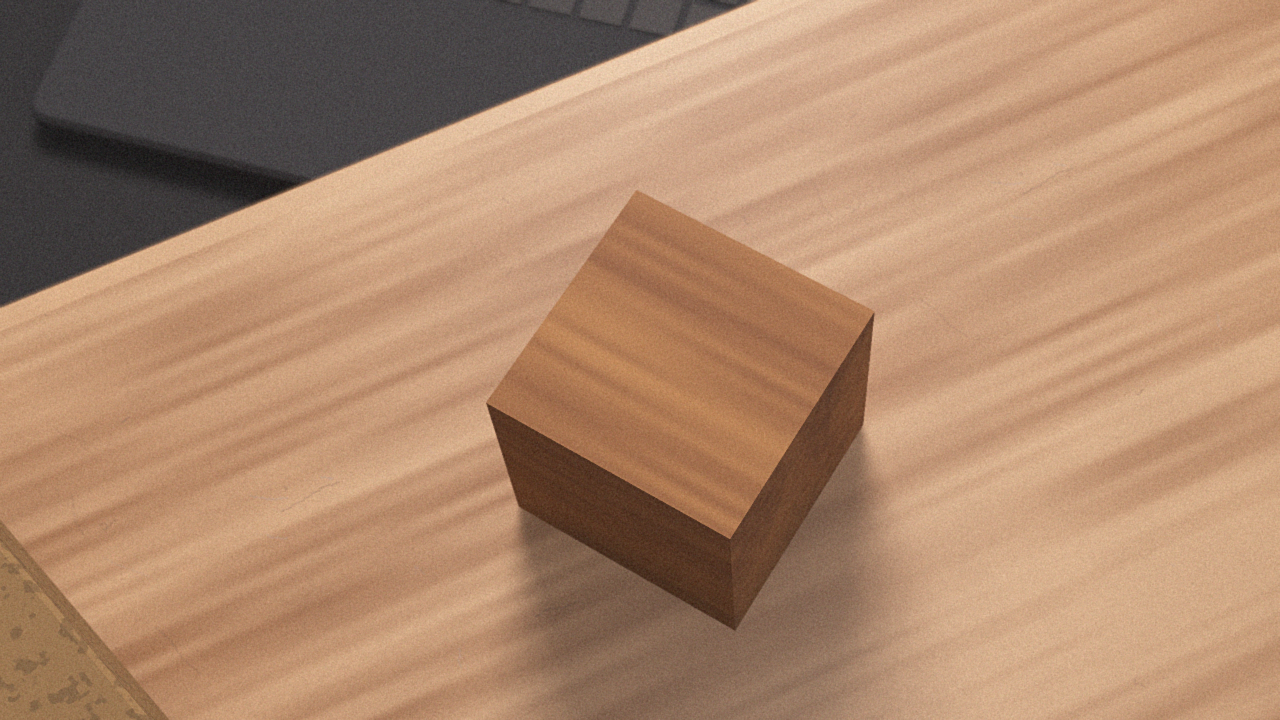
> How far is the surface at (598, 716) away from the cube at (684, 406)? Reply in plain English.
It's about 5.4 cm.
> Say the depth of the cube at (684, 406). Reply in plain English.
It's about 28.0 cm away.
> Looking at this photo, what's the depth of the surface at (197, 33)? Reply in plain English.
It's roughly 72.7 cm from the lens.
> need distance the surface at (197, 33) to the surface at (743, 232)
Reply in plain English.
Best guess: 44.0 cm.
> camera to the surface at (743, 232) distance pls
Reply in plain English.
Depth: 33.8 cm.
> what depth is the surface at (1091, 426) at
Reply in plain English.
It's roughly 31.8 cm from the lens.
> What's nearer the camera in this picture, the surface at (230, 48) or the surface at (598, 716)? Reply in plain English.
The surface at (598, 716) is the nearer one.
